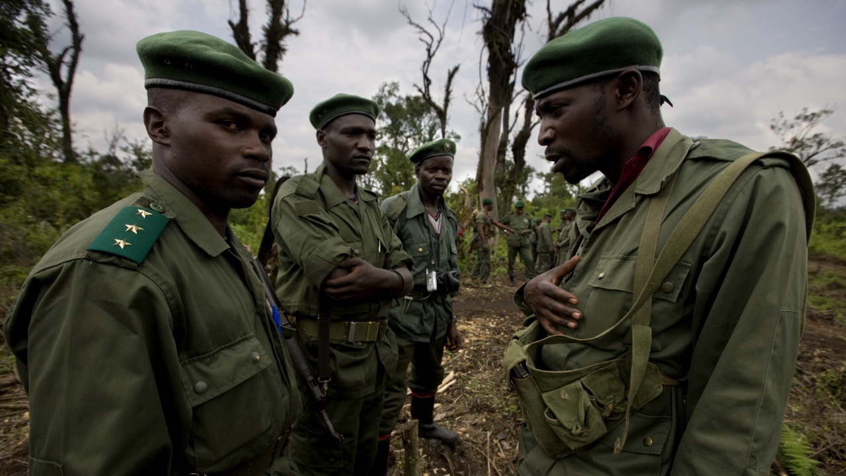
Estimate the military jacket seen at 695,313's real width, not how big it looks in the image. (Unit: mm)
592 mm
Estimate the camera's range to the military jacket seen at 695,313. (Unit: mm)
818 mm
I'd like to know the width of the soldier wearing green beret seen at 657,279. (Unit: mm)
559 mm
